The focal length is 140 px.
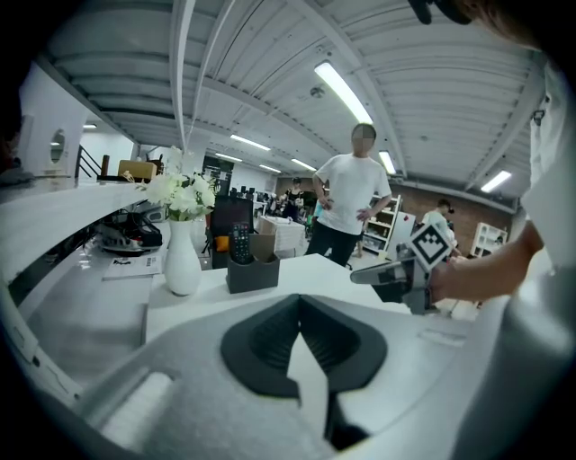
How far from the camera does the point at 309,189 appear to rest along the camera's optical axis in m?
5.209

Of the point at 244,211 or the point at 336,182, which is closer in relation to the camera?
the point at 336,182

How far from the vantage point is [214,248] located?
122.2cm

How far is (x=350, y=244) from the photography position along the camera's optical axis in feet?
3.583

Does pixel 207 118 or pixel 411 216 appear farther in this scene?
pixel 411 216

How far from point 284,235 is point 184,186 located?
6.396 feet

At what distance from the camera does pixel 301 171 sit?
5.186m

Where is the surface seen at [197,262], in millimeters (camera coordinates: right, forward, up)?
(-262, 318, -93)

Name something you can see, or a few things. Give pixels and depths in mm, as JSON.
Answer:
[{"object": "remote control", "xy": [238, 244], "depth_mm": 379}, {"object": "holder", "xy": [253, 275], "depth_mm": 387}]

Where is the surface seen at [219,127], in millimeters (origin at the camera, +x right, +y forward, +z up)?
(-2202, 3145, 3000)

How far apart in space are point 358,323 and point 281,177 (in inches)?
220.72

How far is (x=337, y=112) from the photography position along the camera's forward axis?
2022 mm

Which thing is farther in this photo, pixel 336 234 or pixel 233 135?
pixel 233 135

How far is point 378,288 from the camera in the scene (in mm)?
245

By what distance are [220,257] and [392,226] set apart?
14.497 feet

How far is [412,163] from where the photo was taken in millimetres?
2773

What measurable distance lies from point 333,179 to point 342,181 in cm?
8.9

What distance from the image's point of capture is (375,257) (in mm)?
3641
